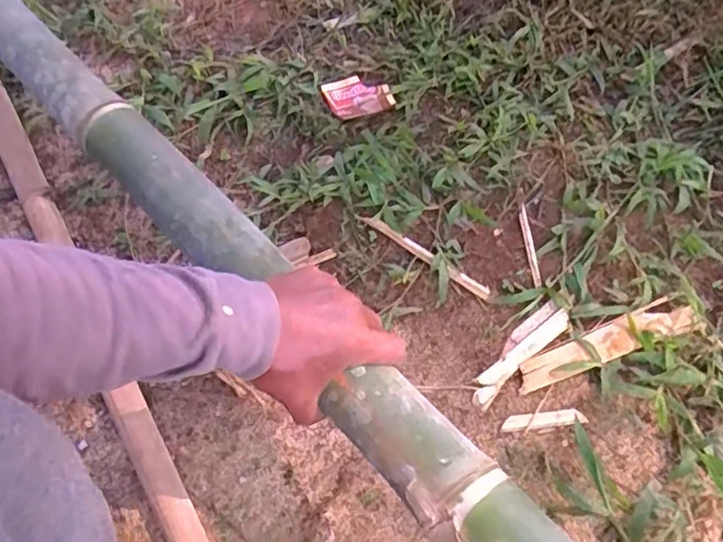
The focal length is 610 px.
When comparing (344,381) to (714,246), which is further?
(714,246)

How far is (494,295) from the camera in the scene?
69.4 centimetres

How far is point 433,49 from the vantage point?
878 mm

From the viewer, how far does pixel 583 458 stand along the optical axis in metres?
0.58

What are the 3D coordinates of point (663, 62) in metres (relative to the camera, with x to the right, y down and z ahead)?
(0.439, -0.303, 0.881)

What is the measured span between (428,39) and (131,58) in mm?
429

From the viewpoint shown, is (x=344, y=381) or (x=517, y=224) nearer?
(x=344, y=381)

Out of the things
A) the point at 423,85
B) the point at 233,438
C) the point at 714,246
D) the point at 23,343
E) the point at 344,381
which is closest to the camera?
the point at 23,343

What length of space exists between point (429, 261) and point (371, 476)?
9.90 inches

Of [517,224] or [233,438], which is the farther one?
[517,224]

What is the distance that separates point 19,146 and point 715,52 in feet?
3.21

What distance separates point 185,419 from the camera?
0.61 meters

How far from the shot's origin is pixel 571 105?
0.83m

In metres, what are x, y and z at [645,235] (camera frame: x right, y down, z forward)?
(0.342, -0.043, 0.733)

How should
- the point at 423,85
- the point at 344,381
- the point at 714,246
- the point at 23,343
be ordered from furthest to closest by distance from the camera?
the point at 423,85, the point at 714,246, the point at 344,381, the point at 23,343

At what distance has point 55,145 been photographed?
77.8 centimetres

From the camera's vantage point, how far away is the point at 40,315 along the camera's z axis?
0.32 metres

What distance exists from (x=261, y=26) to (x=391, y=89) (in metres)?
0.24

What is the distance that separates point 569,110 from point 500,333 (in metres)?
0.35

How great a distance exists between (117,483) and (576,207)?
1.932ft

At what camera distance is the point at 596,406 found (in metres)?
0.64

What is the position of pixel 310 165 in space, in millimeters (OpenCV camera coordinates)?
(-65, -134, 770)

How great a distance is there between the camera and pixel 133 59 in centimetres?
85.9
